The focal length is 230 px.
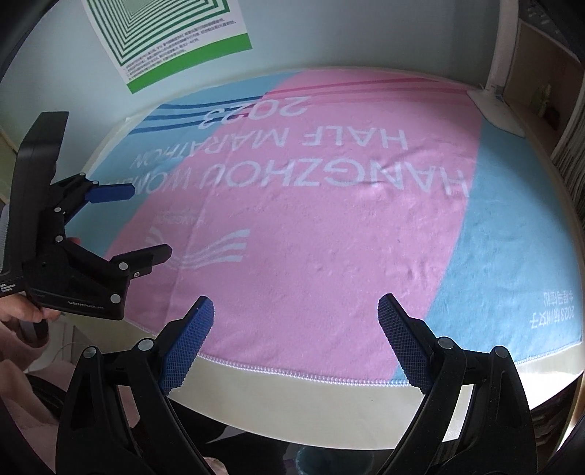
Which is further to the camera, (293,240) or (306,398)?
(293,240)

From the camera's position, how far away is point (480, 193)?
211mm

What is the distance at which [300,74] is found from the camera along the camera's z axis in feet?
1.373

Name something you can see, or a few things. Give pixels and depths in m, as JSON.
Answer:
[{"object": "tabletop", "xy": [293, 398], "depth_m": 0.161}]

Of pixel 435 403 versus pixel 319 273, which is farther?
pixel 319 273

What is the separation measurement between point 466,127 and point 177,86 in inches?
30.26

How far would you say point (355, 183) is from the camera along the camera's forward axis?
9.73 inches

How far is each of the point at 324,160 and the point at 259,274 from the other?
0.536ft

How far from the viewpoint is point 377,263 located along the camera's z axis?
20.2 cm

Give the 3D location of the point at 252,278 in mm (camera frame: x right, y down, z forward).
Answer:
(-43, 40, 218)

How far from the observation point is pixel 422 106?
11.95 inches

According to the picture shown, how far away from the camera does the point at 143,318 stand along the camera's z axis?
217 mm

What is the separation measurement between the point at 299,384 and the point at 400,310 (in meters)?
0.129

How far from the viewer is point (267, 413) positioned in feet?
0.516

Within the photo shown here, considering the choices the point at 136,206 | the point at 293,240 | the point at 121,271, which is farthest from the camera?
the point at 136,206

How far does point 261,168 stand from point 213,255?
0.129 m

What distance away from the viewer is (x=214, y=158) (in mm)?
318

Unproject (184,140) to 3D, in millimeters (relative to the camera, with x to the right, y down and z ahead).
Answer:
(-217, -191, 369)
